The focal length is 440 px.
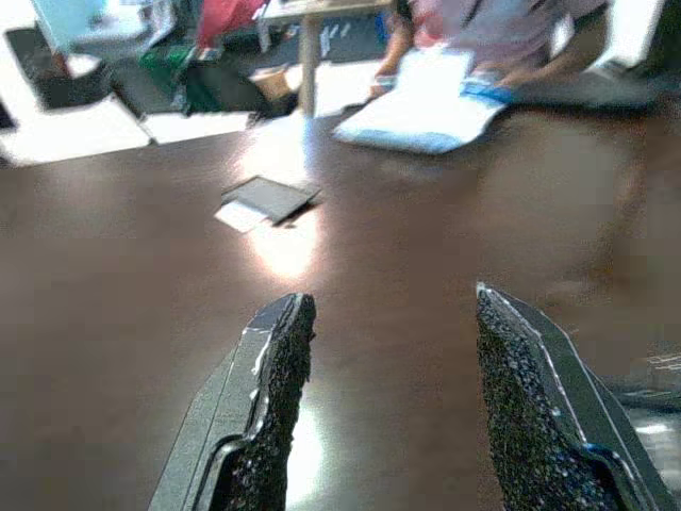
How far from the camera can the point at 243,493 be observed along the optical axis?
63mm

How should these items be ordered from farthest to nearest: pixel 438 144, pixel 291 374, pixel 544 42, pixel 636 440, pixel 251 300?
pixel 544 42
pixel 438 144
pixel 251 300
pixel 291 374
pixel 636 440

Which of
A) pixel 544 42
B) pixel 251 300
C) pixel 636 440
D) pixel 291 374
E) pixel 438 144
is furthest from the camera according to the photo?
pixel 544 42

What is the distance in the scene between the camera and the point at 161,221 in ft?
1.380

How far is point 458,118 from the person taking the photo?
48.6 centimetres

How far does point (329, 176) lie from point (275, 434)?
41.3 cm

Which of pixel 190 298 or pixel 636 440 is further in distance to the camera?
pixel 190 298

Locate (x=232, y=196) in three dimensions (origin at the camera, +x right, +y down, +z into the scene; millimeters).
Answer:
(-117, -60, 450)

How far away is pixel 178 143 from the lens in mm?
597

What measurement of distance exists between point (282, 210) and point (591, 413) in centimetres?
36.7

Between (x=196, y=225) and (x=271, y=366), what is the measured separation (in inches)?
14.05

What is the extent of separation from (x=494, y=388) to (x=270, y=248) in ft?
0.950

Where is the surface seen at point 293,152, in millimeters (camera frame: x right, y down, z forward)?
(-64, -126, 536)

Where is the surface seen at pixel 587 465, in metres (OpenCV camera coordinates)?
(0.034, 0.030, 0.061)

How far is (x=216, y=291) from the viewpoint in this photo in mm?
322

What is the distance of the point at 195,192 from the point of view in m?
0.468

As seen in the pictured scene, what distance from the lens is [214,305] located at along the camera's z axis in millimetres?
309

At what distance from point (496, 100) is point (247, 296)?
0.449 meters

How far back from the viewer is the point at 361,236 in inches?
14.51

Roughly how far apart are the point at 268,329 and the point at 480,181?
1.280 ft

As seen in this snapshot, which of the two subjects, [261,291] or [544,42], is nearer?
[261,291]

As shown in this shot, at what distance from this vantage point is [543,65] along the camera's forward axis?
2.920 feet
